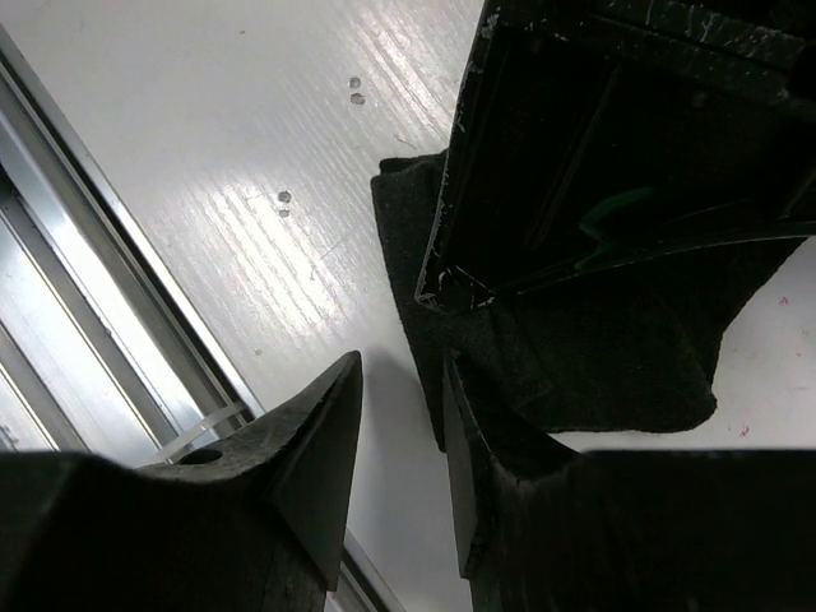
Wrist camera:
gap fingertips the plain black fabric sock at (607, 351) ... 6 centimeters.
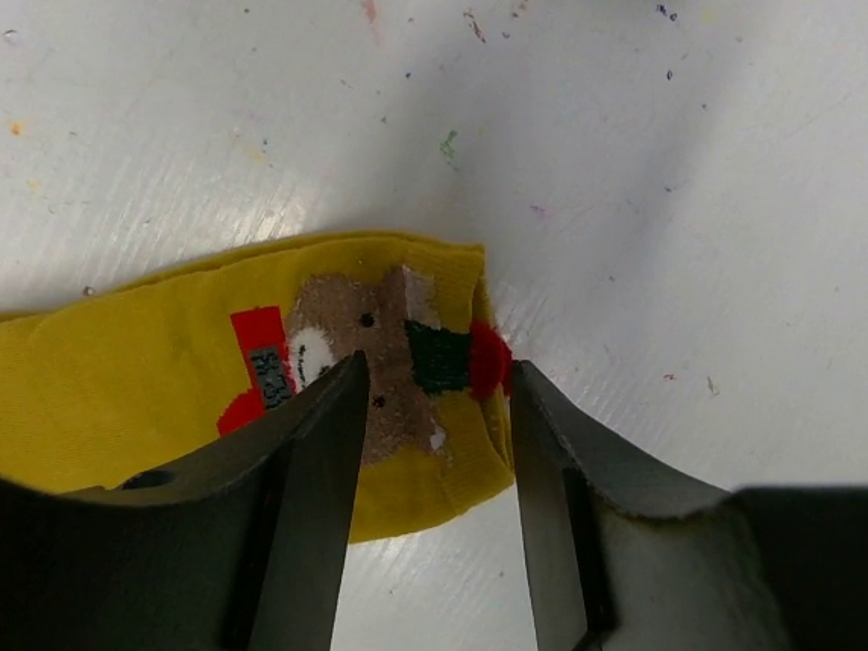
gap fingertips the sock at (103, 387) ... 8 centimeters.
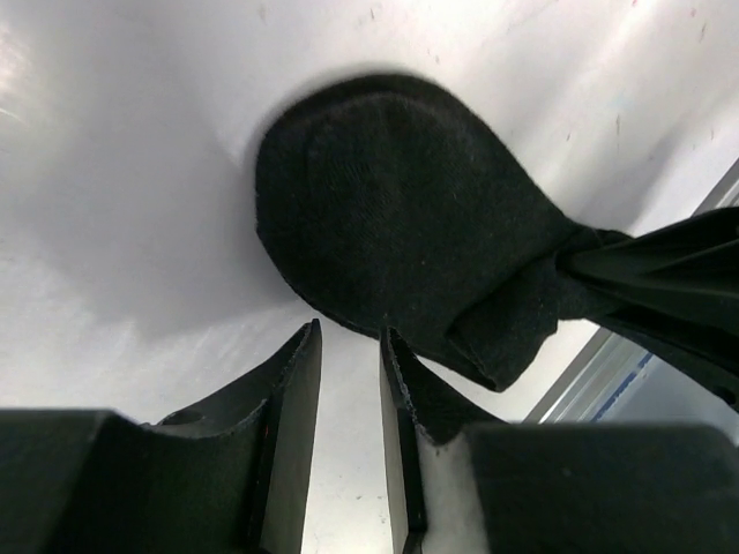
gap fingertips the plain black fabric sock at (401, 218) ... 4 centimeters.
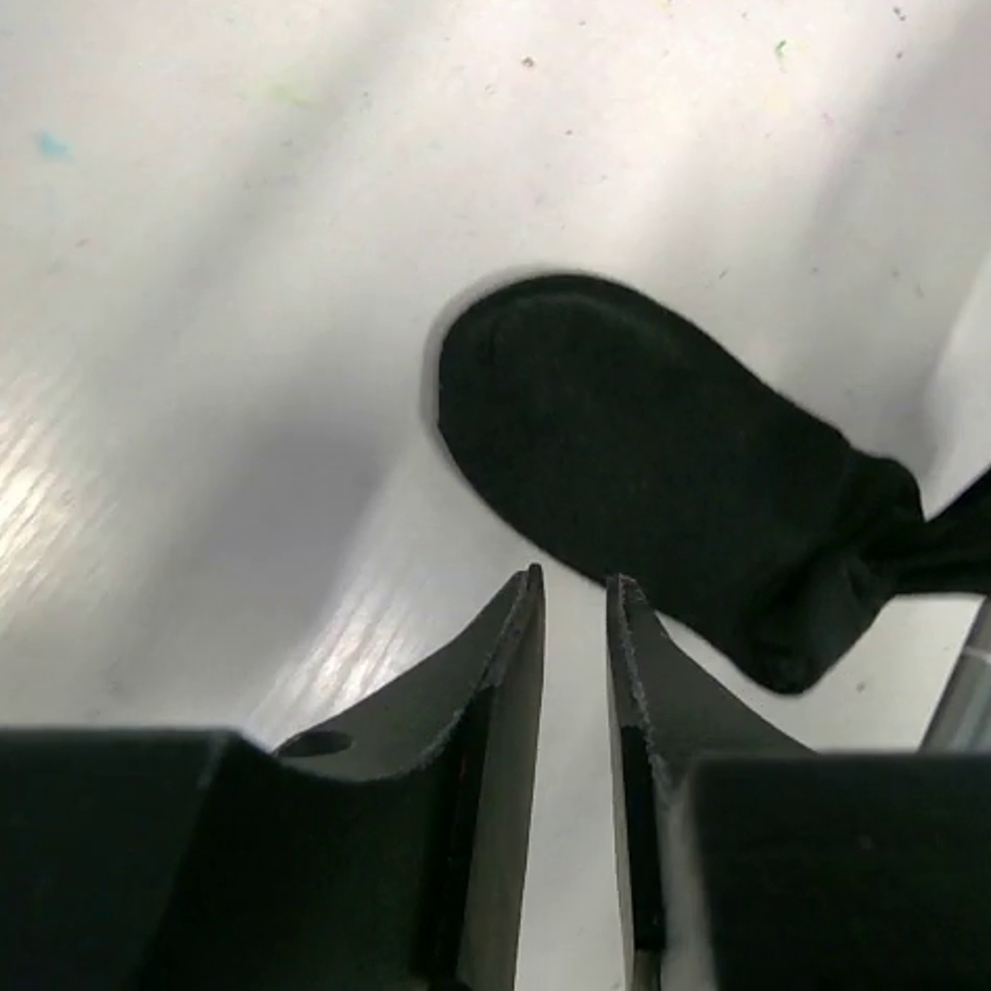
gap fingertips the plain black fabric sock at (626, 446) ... 12 centimeters.
